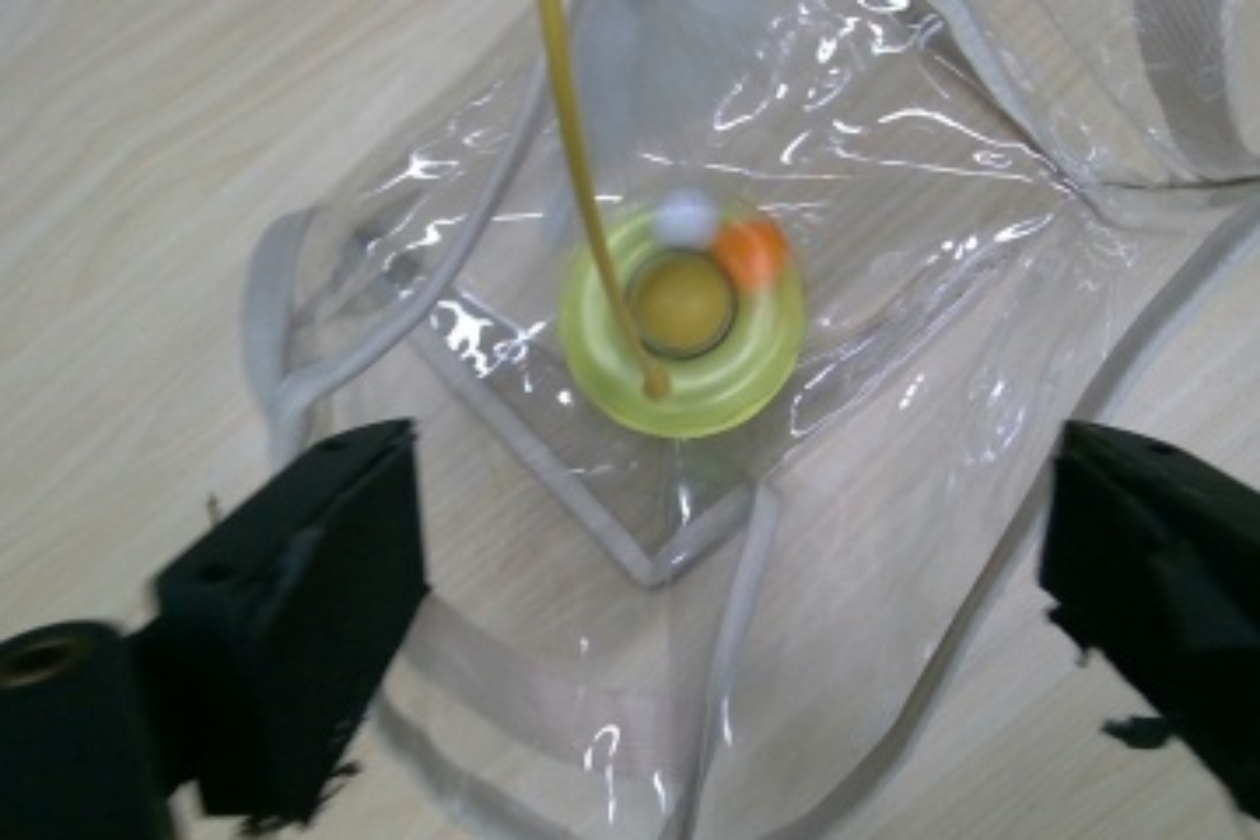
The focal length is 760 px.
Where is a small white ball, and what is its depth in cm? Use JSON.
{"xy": [687, 218], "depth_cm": 26.4}
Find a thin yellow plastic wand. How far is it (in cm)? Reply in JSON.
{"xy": [610, 271], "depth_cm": 26.4}
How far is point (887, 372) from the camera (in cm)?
31.2
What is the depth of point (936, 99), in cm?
31.2
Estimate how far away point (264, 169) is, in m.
0.310
